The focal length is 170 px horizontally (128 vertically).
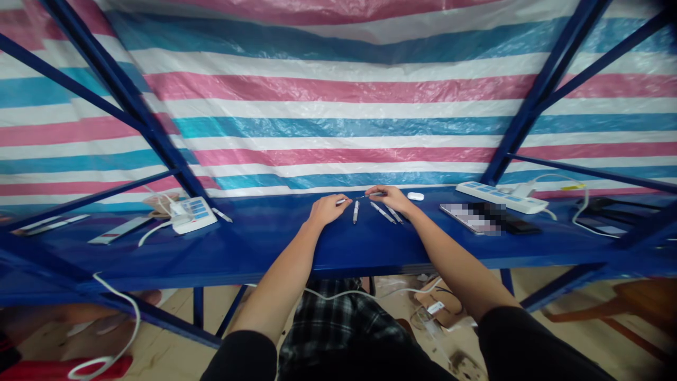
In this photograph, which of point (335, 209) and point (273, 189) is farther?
point (273, 189)

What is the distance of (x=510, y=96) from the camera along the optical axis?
49.2cm

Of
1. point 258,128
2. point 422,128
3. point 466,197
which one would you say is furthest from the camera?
point 466,197

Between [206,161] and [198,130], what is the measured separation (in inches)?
5.36

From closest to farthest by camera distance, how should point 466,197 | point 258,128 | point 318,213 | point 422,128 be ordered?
point 318,213
point 258,128
point 422,128
point 466,197

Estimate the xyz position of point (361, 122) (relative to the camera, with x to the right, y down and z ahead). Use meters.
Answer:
(0.080, -0.310, 0.561)

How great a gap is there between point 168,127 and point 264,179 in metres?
0.333

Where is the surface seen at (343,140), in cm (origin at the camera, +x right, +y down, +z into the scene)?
(1.8, -23.6, 58.9)

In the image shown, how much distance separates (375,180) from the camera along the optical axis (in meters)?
0.698

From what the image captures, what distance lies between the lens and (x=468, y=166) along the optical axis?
0.655 metres

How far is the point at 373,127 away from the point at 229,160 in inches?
21.48

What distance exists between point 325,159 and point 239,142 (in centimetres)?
29.5

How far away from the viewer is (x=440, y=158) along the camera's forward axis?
0.655 m

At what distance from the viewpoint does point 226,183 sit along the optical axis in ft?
2.153

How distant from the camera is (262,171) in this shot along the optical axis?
63.7 cm

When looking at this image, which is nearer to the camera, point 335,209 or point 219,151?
point 335,209

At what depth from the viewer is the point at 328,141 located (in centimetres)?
59.1

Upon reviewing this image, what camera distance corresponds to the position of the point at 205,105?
0.480 meters

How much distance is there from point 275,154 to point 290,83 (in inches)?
10.57

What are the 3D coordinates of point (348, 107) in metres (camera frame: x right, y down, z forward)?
(0.034, -0.359, 0.536)

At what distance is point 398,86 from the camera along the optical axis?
526 millimetres

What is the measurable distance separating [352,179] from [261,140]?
1.227 feet
